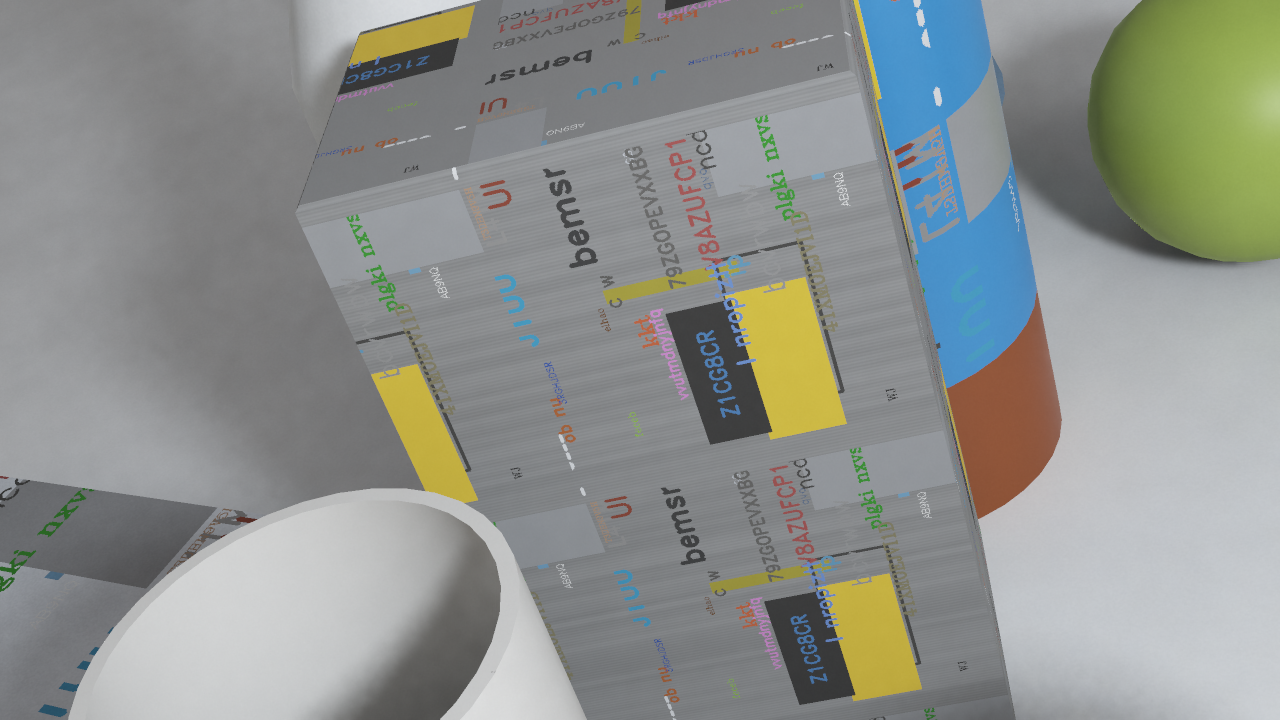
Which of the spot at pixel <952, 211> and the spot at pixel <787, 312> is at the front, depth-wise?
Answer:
The spot at pixel <787, 312>
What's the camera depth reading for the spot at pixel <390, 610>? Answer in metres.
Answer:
Approximately 0.319 m
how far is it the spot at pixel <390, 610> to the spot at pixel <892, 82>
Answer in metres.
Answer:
Approximately 0.143 m
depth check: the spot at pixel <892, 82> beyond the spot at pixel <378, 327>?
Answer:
Yes
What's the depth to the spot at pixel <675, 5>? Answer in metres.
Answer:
Approximately 0.313 m
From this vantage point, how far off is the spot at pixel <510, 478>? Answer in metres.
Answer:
Approximately 0.325 m
